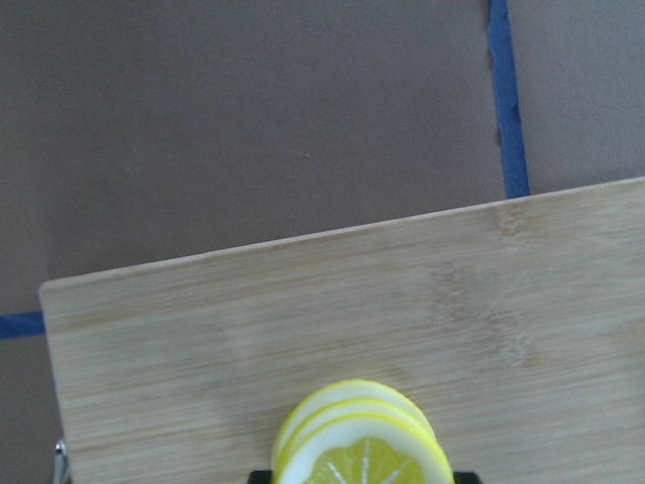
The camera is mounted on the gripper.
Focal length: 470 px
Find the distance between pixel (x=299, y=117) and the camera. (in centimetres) 20.1
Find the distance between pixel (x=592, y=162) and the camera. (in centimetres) 20.1
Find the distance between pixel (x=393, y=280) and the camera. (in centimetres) 18.2
